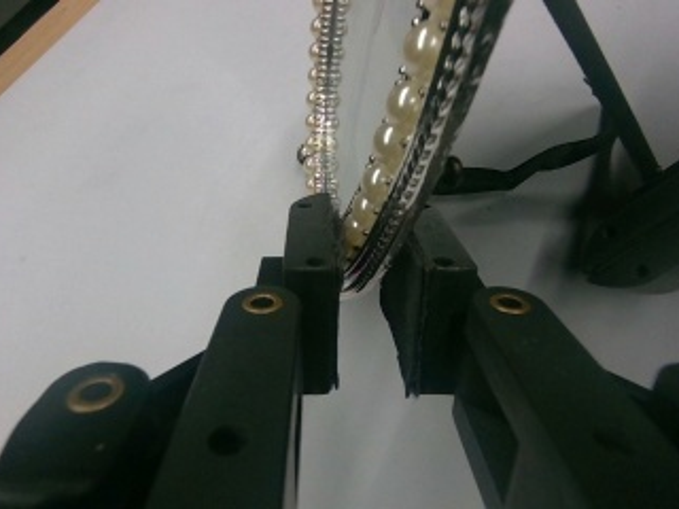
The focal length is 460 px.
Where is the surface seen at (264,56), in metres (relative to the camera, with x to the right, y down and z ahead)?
(-0.040, -0.106, 0.245)

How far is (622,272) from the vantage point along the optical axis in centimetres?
11.6

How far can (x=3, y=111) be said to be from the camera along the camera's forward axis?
282 mm

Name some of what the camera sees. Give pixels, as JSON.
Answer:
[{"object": "pearl-rimmed mirror", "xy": [410, 117]}]

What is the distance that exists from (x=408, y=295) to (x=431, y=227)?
1.5 centimetres

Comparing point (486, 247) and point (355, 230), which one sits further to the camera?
point (486, 247)

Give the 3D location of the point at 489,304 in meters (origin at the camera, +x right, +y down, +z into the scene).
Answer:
(0.025, 0.008, 0.078)

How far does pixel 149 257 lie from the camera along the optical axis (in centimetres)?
19.2

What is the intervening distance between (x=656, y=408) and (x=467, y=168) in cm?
11.9

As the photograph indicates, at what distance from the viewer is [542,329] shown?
0.072 m

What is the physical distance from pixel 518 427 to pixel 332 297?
3.8 cm

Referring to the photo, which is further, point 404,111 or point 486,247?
point 486,247

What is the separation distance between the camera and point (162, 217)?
0.202 m

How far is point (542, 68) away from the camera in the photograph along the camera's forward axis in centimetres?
19.3

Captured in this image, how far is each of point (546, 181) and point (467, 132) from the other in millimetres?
37

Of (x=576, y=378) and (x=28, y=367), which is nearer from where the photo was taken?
(x=576, y=378)

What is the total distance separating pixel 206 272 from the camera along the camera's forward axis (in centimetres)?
18.0

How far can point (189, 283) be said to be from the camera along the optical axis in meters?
0.180
